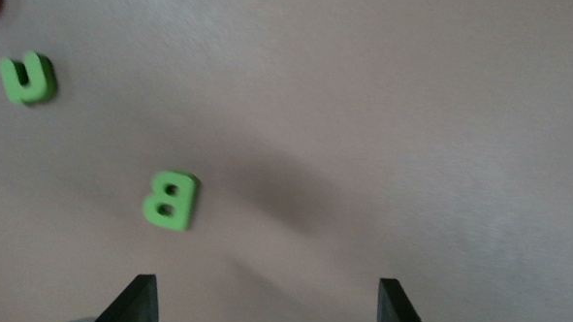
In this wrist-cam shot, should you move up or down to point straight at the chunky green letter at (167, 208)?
up

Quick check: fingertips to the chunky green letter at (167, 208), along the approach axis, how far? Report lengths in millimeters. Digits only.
51

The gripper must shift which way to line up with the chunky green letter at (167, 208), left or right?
left

